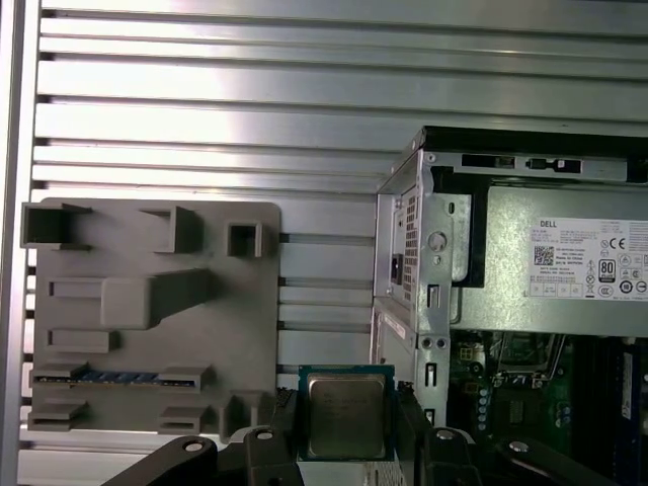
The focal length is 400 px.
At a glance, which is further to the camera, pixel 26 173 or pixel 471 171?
pixel 26 173

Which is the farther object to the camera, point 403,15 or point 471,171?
point 403,15

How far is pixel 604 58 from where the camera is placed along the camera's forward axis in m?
0.37

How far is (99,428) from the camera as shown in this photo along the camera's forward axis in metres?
0.36

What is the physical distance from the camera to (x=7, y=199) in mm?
365

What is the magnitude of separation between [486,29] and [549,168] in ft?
0.79

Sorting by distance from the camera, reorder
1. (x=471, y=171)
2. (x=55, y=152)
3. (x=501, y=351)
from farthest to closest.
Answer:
1. (x=55, y=152)
2. (x=501, y=351)
3. (x=471, y=171)

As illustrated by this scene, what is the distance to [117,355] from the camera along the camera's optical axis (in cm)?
35.8

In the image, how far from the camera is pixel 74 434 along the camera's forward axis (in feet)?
1.18

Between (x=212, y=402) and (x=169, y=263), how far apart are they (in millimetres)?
130

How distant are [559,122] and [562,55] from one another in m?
0.06

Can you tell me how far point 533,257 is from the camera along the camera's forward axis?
0.682ft

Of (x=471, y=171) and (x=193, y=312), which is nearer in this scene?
(x=471, y=171)

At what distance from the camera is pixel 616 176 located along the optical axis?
199 mm

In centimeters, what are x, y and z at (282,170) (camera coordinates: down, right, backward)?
(-7.1, -3.8, -36.8)

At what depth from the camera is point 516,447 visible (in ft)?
0.34

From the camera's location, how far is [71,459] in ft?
1.18

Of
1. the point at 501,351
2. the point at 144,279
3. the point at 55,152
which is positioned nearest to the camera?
the point at 144,279

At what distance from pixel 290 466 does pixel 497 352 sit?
0.987 ft

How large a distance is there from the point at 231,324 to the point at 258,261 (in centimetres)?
6.1

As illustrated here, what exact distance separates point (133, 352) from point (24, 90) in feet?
0.86

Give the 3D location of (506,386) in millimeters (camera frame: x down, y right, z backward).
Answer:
(120, 158, -344)

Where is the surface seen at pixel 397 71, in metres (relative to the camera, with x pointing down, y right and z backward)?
(-0.164, 0.068, -0.370)
